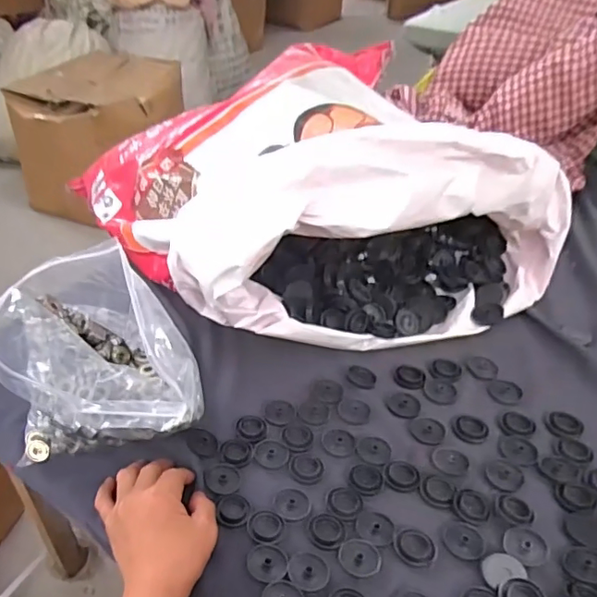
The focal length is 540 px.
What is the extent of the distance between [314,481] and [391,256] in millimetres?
345

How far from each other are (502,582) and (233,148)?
1.916 ft

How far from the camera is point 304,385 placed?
595mm

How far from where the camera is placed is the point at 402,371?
0.625 metres

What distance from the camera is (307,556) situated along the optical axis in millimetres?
432

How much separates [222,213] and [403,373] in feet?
0.862

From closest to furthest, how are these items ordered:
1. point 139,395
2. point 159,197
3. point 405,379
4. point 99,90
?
point 139,395, point 405,379, point 159,197, point 99,90

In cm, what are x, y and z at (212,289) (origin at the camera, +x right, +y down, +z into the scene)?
(-9.0, -0.6, 55.8)

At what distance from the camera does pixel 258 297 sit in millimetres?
631

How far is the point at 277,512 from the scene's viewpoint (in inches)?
18.23

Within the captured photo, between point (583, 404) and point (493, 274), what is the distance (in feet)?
0.648

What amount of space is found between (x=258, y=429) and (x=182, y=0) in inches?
91.32

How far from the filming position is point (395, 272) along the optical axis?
0.736m

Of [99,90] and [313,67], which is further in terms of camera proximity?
[99,90]

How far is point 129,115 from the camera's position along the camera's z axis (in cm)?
176.2

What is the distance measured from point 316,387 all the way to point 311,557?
0.200 metres

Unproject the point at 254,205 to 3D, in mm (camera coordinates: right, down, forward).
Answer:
(-50, -90, 584)

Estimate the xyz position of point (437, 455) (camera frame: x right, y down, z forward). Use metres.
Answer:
(0.131, 0.154, 0.536)

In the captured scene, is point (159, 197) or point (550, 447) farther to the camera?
point (159, 197)

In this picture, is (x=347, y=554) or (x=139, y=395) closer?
(x=347, y=554)

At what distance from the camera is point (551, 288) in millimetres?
756

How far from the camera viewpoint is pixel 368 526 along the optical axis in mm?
463

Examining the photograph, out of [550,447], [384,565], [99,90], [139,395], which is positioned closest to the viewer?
[384,565]
